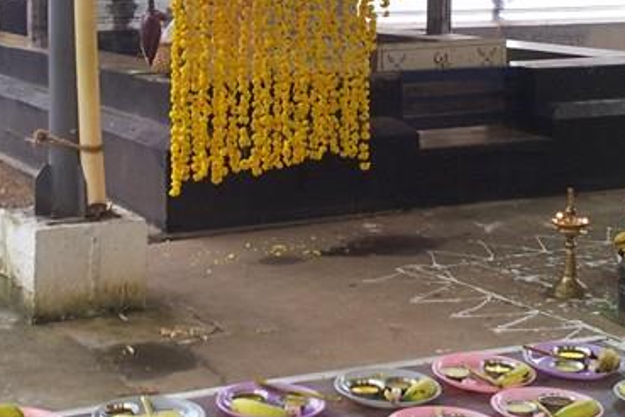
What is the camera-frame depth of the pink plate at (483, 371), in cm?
356.1
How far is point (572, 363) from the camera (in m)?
3.625
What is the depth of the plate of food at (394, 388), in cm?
339.1
